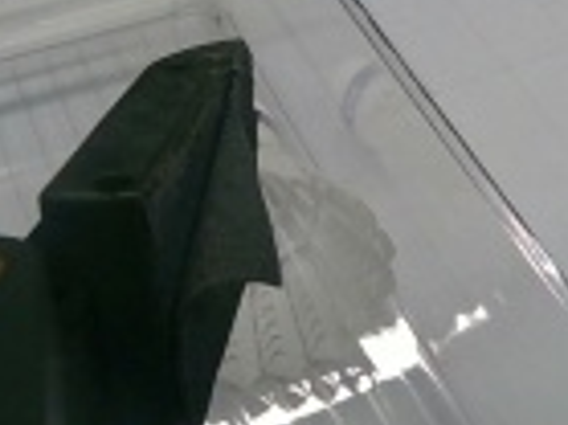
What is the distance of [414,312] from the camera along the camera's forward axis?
241 millimetres

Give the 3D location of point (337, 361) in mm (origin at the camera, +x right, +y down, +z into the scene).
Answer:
(15, 39, 234)

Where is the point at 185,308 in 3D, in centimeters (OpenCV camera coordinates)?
(-0.9, 0.9, 8.9)

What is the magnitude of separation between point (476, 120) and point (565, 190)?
1.49 inches

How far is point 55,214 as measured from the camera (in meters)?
0.082

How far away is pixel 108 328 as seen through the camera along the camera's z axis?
0.282 feet

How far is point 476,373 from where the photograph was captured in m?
0.231

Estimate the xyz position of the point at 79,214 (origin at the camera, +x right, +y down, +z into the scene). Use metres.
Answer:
(-0.017, 0.000, 0.081)

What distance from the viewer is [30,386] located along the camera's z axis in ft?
0.222

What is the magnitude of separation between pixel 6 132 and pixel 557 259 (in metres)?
0.169

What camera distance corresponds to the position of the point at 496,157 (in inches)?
10.77

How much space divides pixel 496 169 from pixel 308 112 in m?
0.062

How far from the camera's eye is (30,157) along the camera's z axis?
0.910 ft

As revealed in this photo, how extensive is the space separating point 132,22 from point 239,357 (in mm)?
136

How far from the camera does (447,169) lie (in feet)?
0.605

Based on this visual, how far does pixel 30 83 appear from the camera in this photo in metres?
0.295
